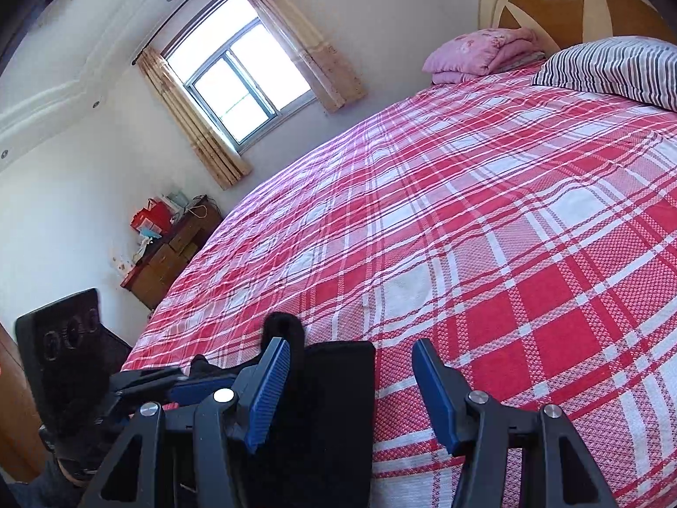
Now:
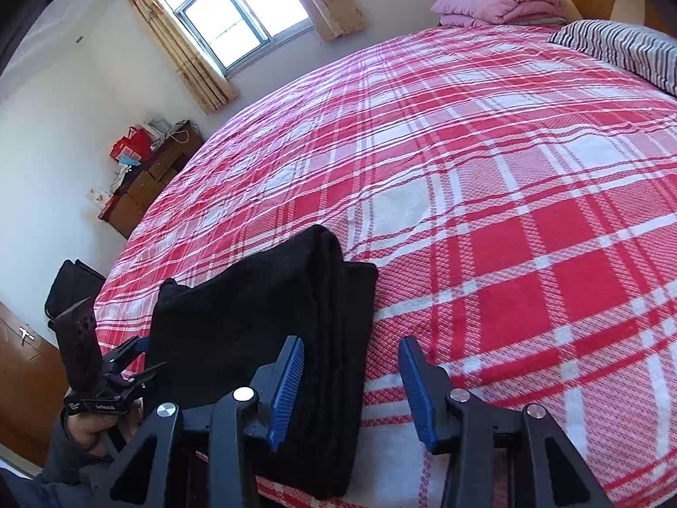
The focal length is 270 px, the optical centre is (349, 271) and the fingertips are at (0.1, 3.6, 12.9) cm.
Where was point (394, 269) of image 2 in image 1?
[403, 348]
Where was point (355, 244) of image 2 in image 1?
[370, 327]
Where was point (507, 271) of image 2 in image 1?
[495, 342]
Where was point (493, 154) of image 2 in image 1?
[485, 231]
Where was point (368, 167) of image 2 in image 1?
[378, 253]
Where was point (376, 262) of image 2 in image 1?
[387, 343]
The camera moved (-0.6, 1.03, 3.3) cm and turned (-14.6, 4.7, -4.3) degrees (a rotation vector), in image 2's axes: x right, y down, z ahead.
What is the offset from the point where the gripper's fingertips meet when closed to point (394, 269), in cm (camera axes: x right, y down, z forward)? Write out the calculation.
In image 1: (403, 348)
Lens distortion: too large to triangulate
Depth: about 16.2 cm
Right of the camera = (x - centre x) * depth / focal length = (394 - 349) * 16.2 / 270 = 2.7 cm
Down from the camera = (y - centre y) * depth / focal length = (269 - 271) * 16.2 / 270 = -0.1 cm
From the fingertips = (right, down, depth) - fingertips = (2.7, -0.1, 16.2) - (0.1, 3.6, 12.9) = (2.6, -3.7, 3.3) cm
Between the fingers? no
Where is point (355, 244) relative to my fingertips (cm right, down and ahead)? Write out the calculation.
In image 1: (370, 327)
Lens distortion: too large to triangulate
Depth: about 19.6 cm
Right of the camera = (x - centre x) * depth / focal length = (355 - 349) * 19.6 / 270 = 0.4 cm
Down from the camera = (y - centre y) * depth / focal length = (244 - 271) * 19.6 / 270 = -2.0 cm
From the fingertips = (right, down, depth) - fingertips = (0.4, -2.0, 19.6) - (0.1, 3.6, 12.9) = (0.3, -5.6, 6.7) cm
Between the fingers? no
